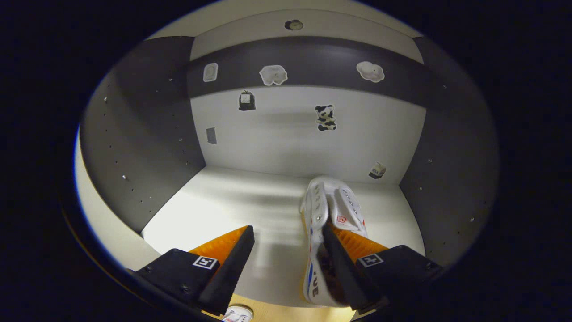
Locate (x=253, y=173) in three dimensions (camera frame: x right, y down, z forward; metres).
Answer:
(-0.077, 0.022, 0.320)

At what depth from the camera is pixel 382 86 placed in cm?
16.3

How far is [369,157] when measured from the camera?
0.244m

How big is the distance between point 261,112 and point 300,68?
11.3 cm

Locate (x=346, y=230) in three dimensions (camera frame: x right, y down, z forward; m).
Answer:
(0.061, 0.076, 0.122)

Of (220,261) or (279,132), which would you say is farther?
(279,132)

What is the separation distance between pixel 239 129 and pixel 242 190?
139 mm

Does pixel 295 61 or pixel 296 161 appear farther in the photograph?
pixel 296 161

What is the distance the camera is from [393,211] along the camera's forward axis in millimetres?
202

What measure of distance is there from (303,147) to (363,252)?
22.1 centimetres

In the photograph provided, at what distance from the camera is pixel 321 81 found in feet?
0.617

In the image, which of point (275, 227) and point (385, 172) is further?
point (385, 172)

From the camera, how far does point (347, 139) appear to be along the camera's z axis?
0.236m

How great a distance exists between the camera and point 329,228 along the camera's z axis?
128 mm

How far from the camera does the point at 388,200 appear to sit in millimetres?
228

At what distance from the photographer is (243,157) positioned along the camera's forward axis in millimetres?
308

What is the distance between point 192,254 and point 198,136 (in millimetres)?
318

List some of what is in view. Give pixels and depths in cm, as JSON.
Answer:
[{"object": "white shelf", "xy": [232, 210], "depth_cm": 22.3}]
